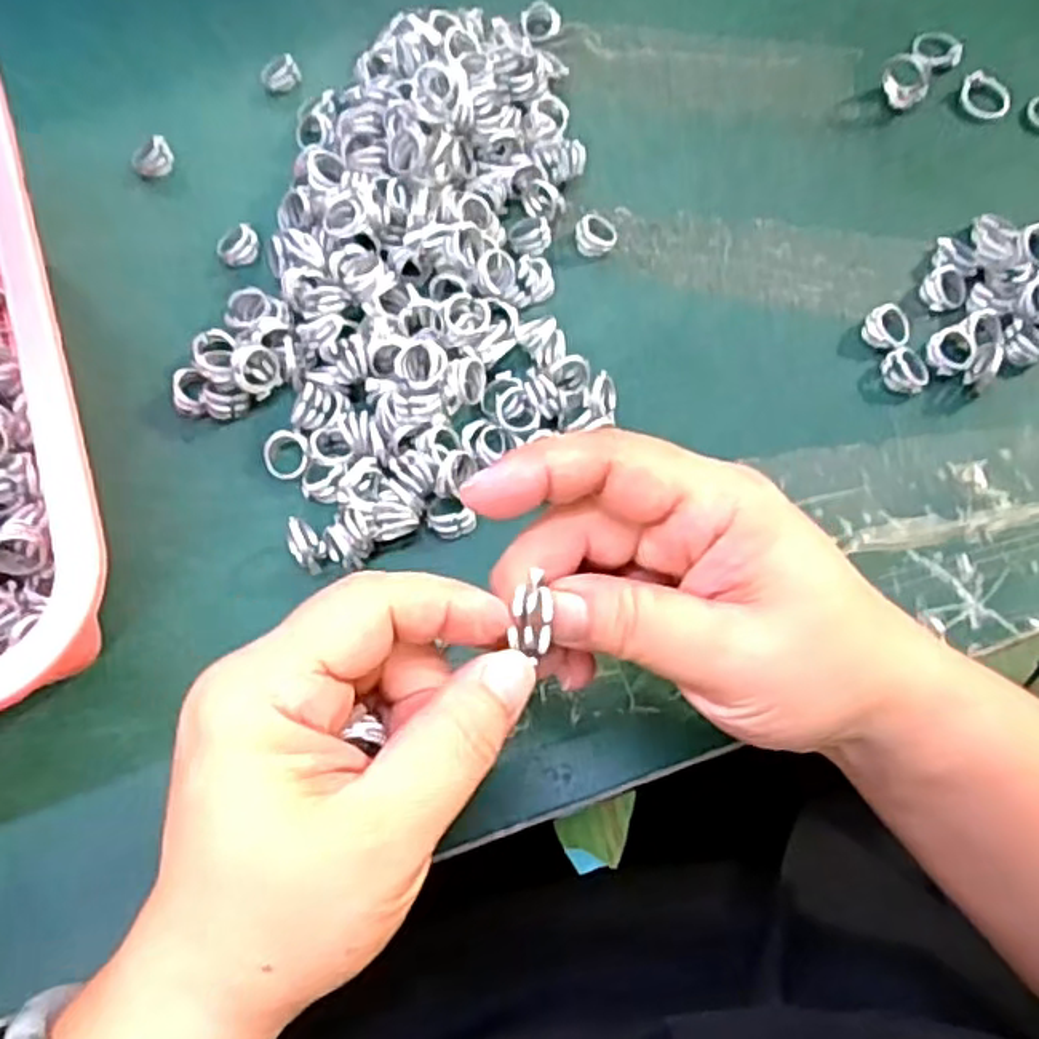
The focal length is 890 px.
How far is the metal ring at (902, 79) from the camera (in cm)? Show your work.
Opposite edges: (905, 52), (905, 112)
True size ≈ 2.6 cm
Size in the image = 112 − 52 = 60 px
Depth = focal length × true size ÷ size in the image = 890 × 2.6 ÷ 60 = 38.6 cm
